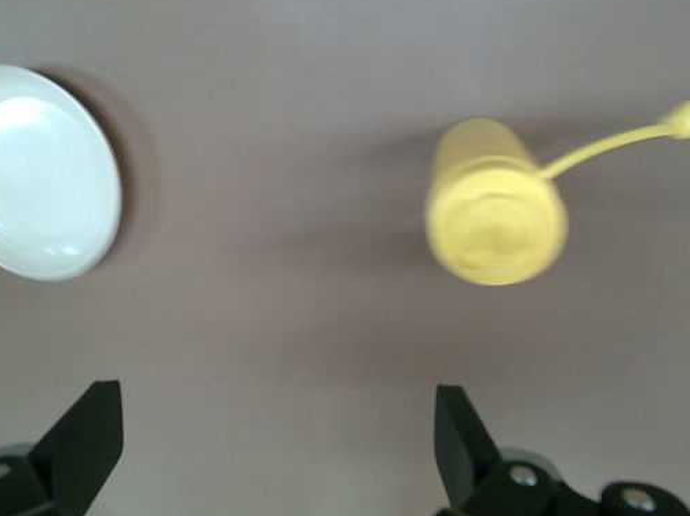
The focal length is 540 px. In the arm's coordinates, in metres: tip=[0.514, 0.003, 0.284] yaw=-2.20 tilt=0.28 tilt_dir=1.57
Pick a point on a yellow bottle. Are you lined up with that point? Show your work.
Yellow bottle: at (495, 205)
Where the gripper would land: (382, 179)
Offset right in the picture ≈ 0.071 m
Offset up in the picture ≈ 0.030 m (measured parallel to the ground, though from here the point appears below the landing spot)
Picture right, in the arm's axes = (cos(yaw), sin(yaw)) = (cos(-2.20), sin(-2.20)) = (-0.589, -0.808)
Picture up, in the arm's axes = (-sin(yaw), cos(yaw)) = (0.808, -0.589)
Move = offset right × picture right + offset up × picture up = 0.071 × (-0.589, -0.808) + 0.030 × (0.808, -0.589) = (-0.018, -0.075) m
Goal = tip + move = (0.514, 0.003) + (-0.018, -0.075) = (0.496, -0.072) m
Distance to move = √((-0.018)² + (-0.075)²) = 0.077 m
Lined up (within 0.02 m)? 0.077 ≥ 0.02, so no
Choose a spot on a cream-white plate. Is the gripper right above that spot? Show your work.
Cream-white plate: at (19, 157)
Where the gripper would land: (382, 179)
Offset right in the picture ≈ -0.341 m
Offset up in the picture ≈ 0.008 m
Picture right, in the arm's axes = (cos(yaw), sin(yaw)) = (cos(-2.20), sin(-2.20)) = (-0.589, -0.808)
Picture up, in the arm's axes = (-sin(yaw), cos(yaw)) = (0.808, -0.589)
Move = offset right × picture right + offset up × picture up = -0.341 × (-0.589, -0.808) + 0.008 × (0.808, -0.589) = (0.207, 0.271) m
Goal = tip + move = (0.514, 0.003) + (0.207, 0.271) = (0.721, 0.274) m
Distance to move = √(0.207² + 0.271²) = 0.341 m
Lined up (within 0.02 m)? 0.341 ≥ 0.02, so no
